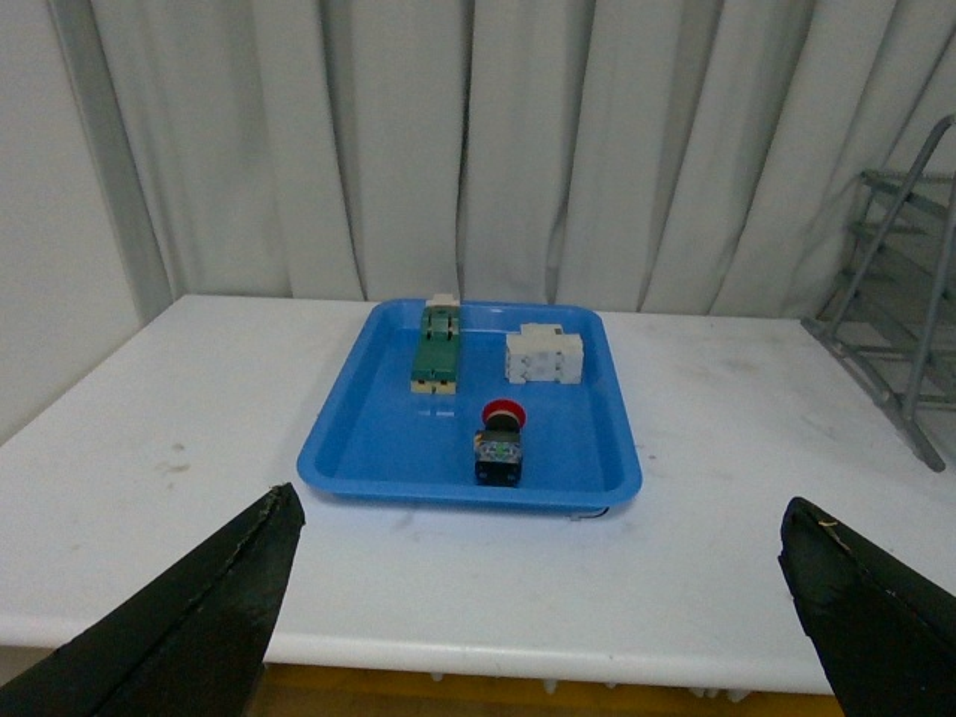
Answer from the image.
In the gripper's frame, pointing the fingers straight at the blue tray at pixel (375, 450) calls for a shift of 9.6 cm to the left and 25.1 cm down.
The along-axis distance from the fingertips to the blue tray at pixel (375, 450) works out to 33.4 cm.
